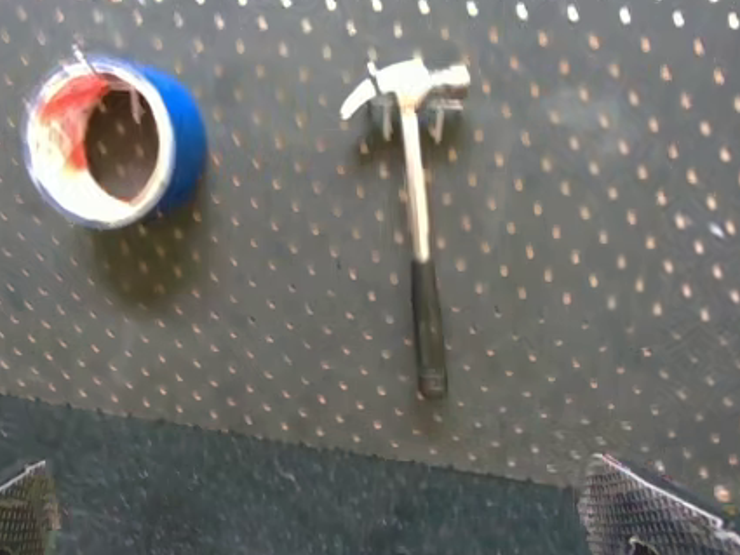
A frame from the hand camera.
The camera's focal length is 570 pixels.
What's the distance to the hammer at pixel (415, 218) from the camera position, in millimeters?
332
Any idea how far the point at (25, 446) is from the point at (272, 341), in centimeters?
18.7
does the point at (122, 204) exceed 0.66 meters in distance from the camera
no
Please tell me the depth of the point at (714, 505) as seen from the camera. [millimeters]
372
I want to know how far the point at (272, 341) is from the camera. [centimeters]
37.8
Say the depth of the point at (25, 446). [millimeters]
369
